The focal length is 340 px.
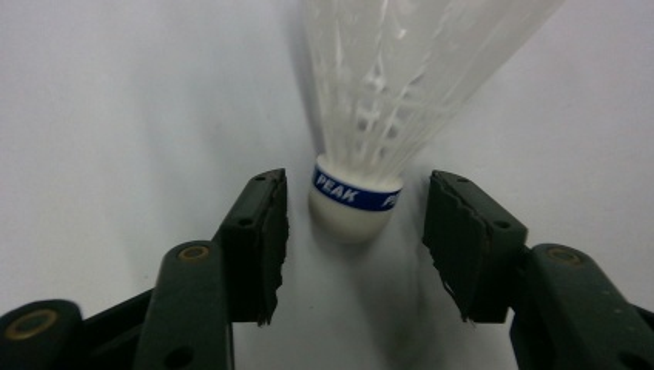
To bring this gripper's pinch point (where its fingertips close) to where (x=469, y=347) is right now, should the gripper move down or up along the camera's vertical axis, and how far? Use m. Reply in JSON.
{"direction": "down", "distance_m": 0.046}

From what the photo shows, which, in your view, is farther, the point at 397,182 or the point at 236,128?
the point at 236,128

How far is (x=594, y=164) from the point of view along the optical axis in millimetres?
99

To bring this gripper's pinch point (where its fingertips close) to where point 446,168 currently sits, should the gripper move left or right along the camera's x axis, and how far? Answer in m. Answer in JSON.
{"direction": "right", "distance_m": 0.028}

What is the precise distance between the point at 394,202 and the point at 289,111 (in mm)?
49

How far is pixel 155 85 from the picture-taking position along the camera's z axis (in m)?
0.123

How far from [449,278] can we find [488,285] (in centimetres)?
1.2

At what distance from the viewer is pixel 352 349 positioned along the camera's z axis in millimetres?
116

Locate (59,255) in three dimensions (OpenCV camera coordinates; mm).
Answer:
(-109, 28, 135)

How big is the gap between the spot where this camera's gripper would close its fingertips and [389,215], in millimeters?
21

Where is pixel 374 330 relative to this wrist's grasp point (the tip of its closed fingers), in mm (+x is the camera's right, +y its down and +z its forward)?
(6, 42, 1)

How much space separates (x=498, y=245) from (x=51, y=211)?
16.1cm

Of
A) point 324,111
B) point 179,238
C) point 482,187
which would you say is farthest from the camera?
point 179,238

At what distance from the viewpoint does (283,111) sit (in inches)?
4.53

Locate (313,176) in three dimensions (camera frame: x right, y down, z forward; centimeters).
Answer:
(-0.4, -0.2, 9.4)

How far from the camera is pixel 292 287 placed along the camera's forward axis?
11.9 centimetres

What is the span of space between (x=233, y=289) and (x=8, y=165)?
13.2 cm

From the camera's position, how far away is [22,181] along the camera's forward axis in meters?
0.136

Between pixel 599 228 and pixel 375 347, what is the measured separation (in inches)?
3.12

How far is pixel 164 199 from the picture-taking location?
0.125 m

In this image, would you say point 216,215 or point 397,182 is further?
point 216,215

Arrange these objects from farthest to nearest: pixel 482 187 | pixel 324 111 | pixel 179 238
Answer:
pixel 179 238
pixel 482 187
pixel 324 111

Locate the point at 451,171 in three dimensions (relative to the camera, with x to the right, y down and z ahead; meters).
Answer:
(0.039, -0.004, 0.106)

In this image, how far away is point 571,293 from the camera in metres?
0.055

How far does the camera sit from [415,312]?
4.39 inches

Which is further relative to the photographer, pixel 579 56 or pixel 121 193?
pixel 121 193
